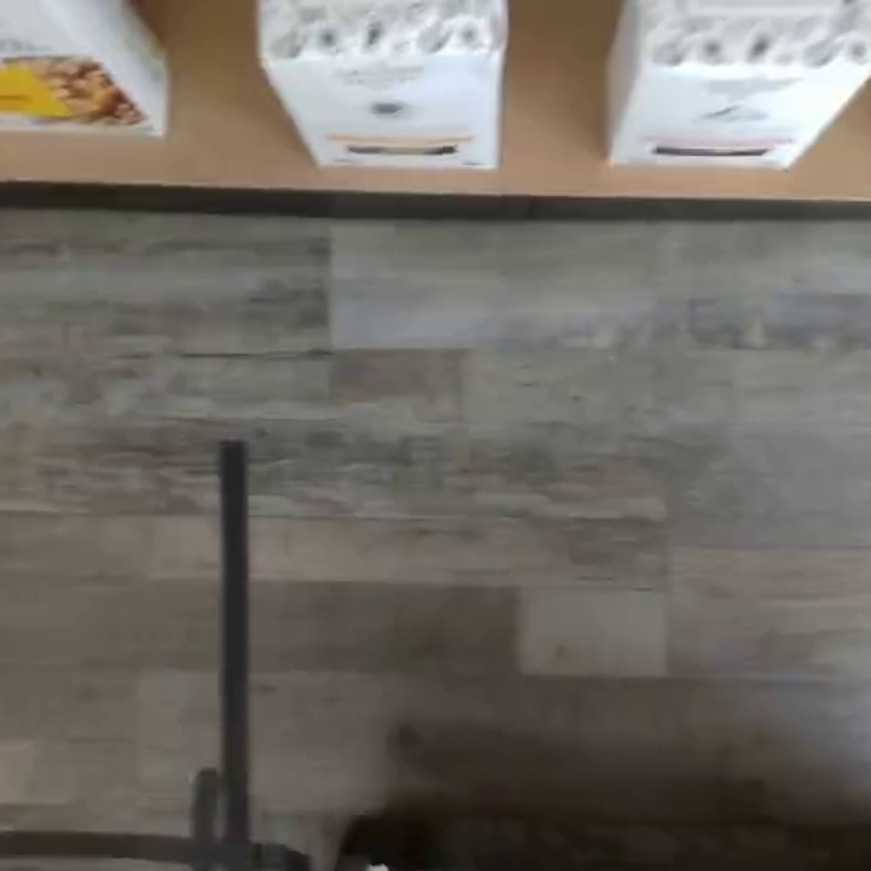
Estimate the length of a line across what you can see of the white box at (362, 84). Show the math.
Physical size ≈ 12.2 cm
Edge pixels: (273, 84), (499, 84)
Size in the image = 499 - 273 = 226 px
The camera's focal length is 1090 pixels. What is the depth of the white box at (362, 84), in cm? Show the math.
Depth = focal length × physical size / size in the image = 1090 × 12.2 / 226 = 58.8 cm
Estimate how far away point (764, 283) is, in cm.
79.5
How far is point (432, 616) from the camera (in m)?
0.795
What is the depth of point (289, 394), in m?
0.805
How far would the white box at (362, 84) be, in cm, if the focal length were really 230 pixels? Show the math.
Depth = focal length × physical size / size in the image = 230 × 12.2 / 226 = 12.4 cm
